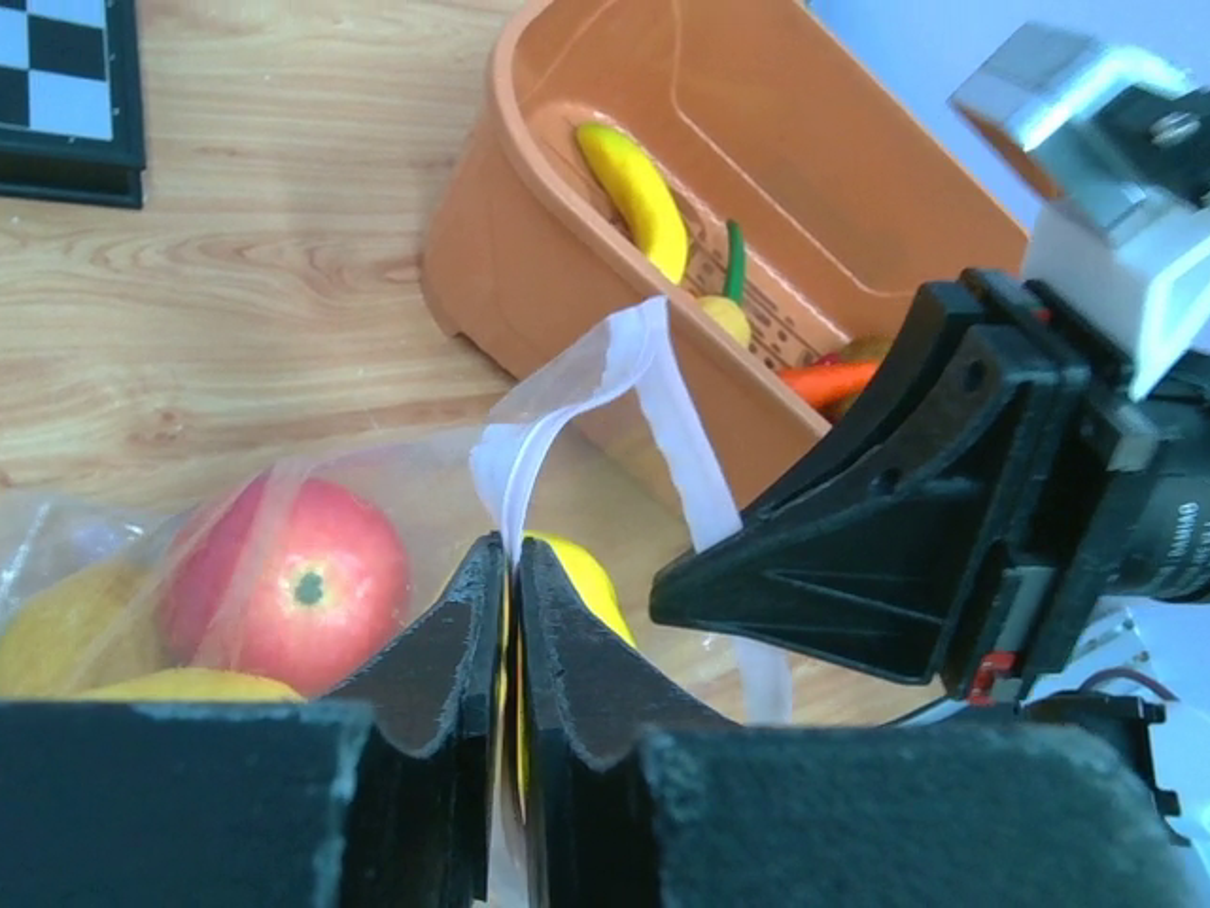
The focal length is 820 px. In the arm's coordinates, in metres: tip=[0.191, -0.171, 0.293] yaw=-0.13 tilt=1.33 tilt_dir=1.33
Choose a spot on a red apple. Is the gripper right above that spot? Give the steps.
Red apple: pixel (284, 615)
Going straight down, the gripper lands at: (257, 719)
Gap right in the picture: about -0.023 m, after correcting for the viewing angle (in raw pixels, the point is right of the landing spot)
Gap up in the picture: about 0.009 m
Picture right, in the arm's axes = (cos(yaw), sin(yaw)) = (cos(-0.13), sin(-0.13)) = (0.992, -0.130)
Picture up, in the arm's axes = (-sin(yaw), cos(yaw)) = (0.130, 0.992)
Move = gap right * picture right + gap up * picture up = -0.023 * (0.992, -0.130) + 0.009 * (0.130, 0.992) = (-0.022, 0.012) m
New position = tip + move = (0.191, -0.171) + (-0.022, 0.012) = (0.169, -0.159) m
Distance to move = sqrt((-0.022)^2 + 0.012^2) = 0.025 m
Lined up (within 0.02 m)? 0.025 >= 0.02, so no
